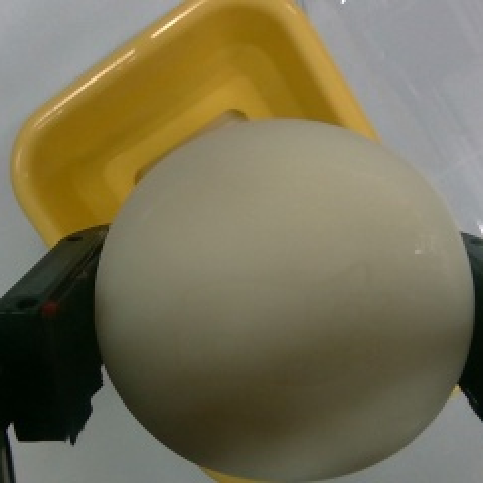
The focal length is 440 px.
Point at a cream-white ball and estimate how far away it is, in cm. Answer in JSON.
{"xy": [284, 280], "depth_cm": 7.0}
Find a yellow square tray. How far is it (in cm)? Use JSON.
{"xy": [228, 63], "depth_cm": 13.2}
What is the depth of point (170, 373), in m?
0.07
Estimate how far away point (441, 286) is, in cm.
7.2
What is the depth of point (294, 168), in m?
0.07
